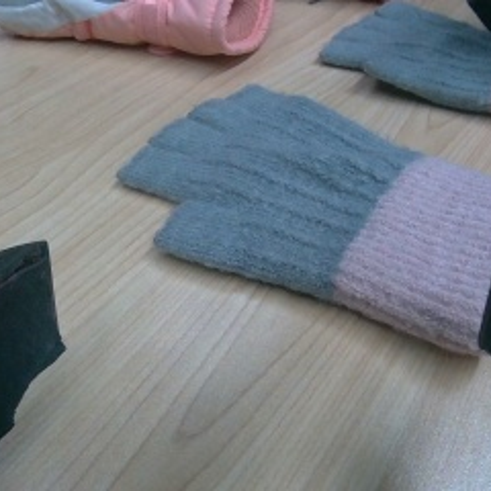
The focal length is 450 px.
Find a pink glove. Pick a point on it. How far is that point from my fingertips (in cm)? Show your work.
Where the fingertips would meet: pixel (265, 275), depth ≈ 11.4 cm
Pink glove: pixel (195, 25), depth ≈ 25.1 cm
Ahead = object depth - fingertip depth = 25.1 - 11.4 = 13.7 cm
Right of the fingertips ≈ -2.8 cm
Down from the fingertips ≈ -13.3 cm
Total distance = √(ahead² + right² + down²) = √(13.7² + (-2.8)² + (-13.3)²) = 19.3 cm
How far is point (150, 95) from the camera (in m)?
0.250
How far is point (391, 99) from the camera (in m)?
0.241
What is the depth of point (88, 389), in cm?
12.9
